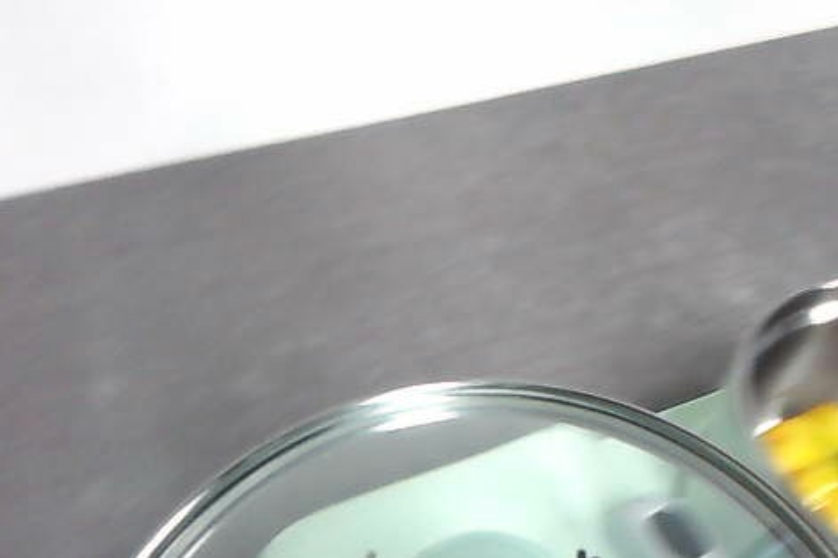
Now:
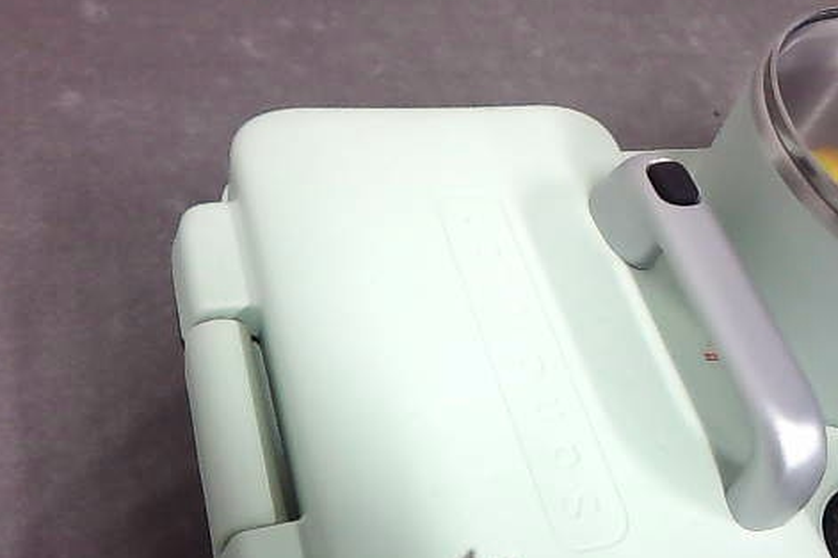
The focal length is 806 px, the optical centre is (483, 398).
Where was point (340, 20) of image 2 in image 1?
[335, 326]
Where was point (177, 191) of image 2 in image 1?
out of view
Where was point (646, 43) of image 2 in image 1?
[623, 265]
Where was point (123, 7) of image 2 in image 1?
[137, 372]
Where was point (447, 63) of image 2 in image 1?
[440, 342]
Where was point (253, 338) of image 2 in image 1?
out of view
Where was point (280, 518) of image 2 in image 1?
out of view
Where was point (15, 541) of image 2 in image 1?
out of view
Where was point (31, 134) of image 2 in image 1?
[71, 533]
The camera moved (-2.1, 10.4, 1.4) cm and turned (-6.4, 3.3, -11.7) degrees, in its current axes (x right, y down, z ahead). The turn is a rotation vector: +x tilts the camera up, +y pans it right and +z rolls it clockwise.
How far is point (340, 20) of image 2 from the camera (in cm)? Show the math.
Same point in image 1: (335, 326)
Lens distortion: small
With the camera's turn undone = (335, 326) rotated by (6.4, -3.3, 11.7) degrees = (311, 199)
Disparity in y = 199 − 20 = 179 px
Pixels from centre = 199 − 398 = -199 px
Depth = (focal length × move down − pixels from centre × move ahead) / disparity = (806 × 10.4 − (-199) × 1.4) / 179 = (8382.4 − (-278.6)) / 179 = 8661 / 179 = 48.4 cm
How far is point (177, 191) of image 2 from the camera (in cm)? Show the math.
Same point in image 1: out of view, so can't triangulate
Depth by eye ≈ 39.3 cm
